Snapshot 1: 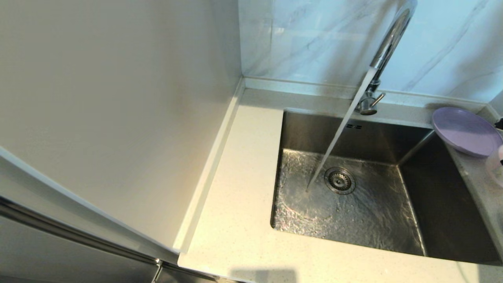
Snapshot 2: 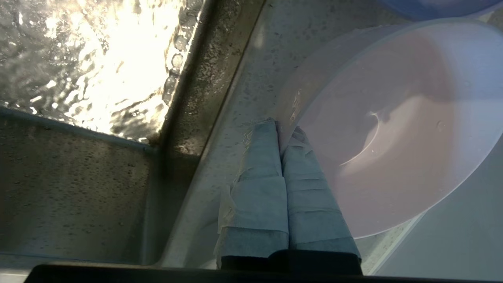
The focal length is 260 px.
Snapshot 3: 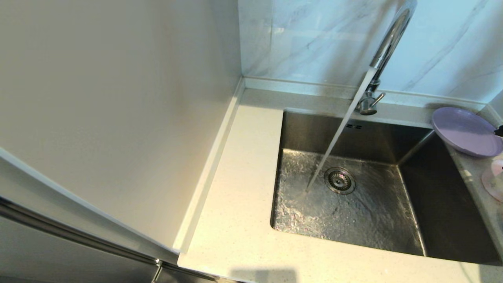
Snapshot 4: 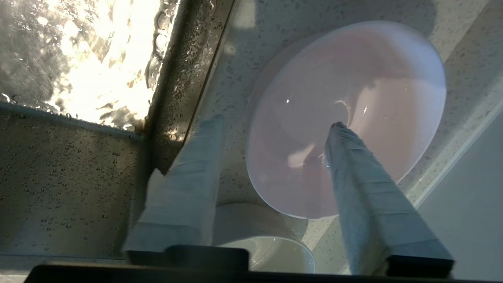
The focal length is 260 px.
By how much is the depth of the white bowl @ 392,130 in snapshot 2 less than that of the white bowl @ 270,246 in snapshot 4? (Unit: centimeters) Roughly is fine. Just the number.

5

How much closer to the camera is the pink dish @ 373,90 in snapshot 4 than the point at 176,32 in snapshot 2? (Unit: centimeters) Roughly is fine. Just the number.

18

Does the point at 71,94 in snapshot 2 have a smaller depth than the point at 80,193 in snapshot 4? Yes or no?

no

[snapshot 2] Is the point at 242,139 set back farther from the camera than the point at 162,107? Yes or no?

no

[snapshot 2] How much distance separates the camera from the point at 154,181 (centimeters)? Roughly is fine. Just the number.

35

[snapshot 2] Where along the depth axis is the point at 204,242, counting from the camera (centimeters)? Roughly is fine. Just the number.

21

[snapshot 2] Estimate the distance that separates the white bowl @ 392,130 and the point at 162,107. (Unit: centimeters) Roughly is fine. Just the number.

31

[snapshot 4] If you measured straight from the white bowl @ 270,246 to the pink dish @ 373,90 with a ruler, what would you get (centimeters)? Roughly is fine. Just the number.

16

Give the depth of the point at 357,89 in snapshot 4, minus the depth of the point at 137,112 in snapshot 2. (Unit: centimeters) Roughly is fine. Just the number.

-21

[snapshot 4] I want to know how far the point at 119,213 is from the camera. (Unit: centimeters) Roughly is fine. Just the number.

27

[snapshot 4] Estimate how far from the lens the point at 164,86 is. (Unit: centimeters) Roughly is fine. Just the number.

35

